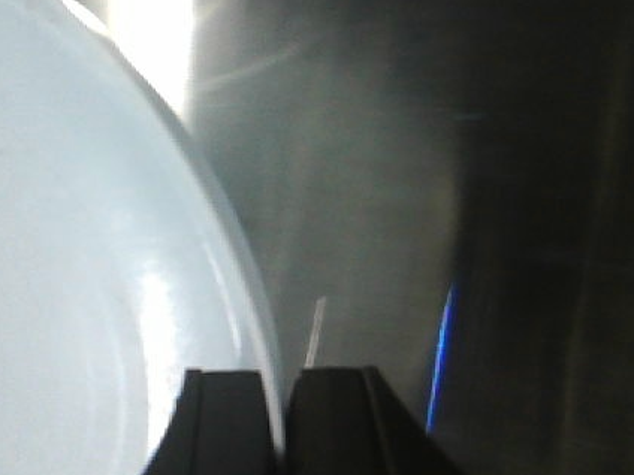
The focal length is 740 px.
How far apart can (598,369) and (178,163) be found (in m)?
0.145

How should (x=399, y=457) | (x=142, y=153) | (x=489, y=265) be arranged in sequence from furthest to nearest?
(x=489, y=265) > (x=142, y=153) > (x=399, y=457)

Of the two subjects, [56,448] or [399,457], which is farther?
[56,448]

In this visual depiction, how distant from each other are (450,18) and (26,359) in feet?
0.502

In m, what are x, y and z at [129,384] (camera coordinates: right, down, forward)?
(-0.036, 0.028, 0.140)

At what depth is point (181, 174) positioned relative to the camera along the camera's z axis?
0.127 metres

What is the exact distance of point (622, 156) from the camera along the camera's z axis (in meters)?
0.209

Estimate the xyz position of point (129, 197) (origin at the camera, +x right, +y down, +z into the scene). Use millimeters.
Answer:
(-34, -7, 133)

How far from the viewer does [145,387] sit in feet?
0.455

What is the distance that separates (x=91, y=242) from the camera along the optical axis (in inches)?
5.37

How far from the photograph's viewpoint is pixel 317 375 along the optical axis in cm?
11.0

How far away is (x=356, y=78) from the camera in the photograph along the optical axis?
0.231m

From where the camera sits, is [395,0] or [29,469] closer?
[29,469]

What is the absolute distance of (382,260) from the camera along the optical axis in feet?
0.759

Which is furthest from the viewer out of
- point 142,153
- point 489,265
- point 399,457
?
point 489,265

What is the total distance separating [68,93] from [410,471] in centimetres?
8.7

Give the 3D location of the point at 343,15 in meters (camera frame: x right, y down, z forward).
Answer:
(0.008, -0.070, 0.232)

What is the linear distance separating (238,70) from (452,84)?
2.77 inches

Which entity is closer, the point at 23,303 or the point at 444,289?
the point at 23,303

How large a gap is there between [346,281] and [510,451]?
0.069 meters

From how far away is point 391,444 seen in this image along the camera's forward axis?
0.093 m

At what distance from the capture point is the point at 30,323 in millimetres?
142

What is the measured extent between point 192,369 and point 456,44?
13.7 centimetres
